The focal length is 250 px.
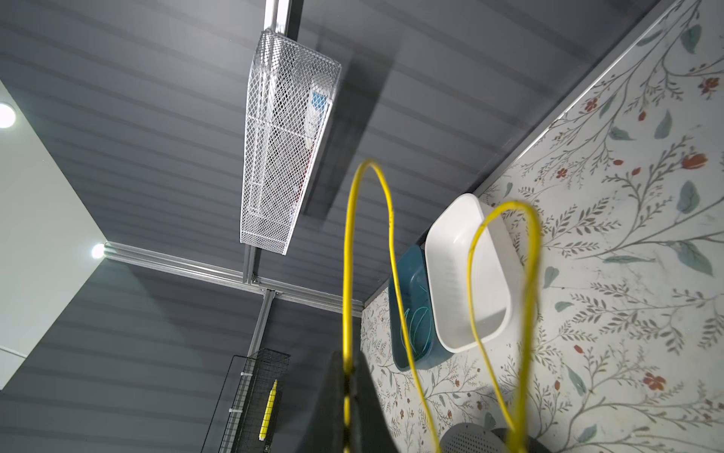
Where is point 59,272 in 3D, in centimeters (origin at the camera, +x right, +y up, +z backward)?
(-80.7, -13.4, -70.5)

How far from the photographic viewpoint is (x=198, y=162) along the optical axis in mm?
580

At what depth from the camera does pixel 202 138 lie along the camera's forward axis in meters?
0.530

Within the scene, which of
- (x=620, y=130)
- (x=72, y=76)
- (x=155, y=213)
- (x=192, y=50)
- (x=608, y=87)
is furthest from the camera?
(x=155, y=213)

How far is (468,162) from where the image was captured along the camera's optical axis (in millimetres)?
527

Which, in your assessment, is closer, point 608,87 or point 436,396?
point 608,87

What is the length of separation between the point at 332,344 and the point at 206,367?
0.416 meters

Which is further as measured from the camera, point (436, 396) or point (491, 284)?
point (436, 396)

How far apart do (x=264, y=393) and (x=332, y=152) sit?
0.722 meters

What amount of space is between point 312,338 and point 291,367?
115 millimetres

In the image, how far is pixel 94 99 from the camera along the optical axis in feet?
1.582

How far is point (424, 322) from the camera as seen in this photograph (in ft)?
1.944

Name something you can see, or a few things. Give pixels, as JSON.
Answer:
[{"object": "yellow cable", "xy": [347, 255]}]

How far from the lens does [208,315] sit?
0.873 meters

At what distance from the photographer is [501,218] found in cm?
44.7

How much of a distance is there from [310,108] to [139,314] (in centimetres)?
88.2

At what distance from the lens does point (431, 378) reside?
527 millimetres

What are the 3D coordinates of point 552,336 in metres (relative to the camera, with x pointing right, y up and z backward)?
(0.264, -0.140, -0.328)
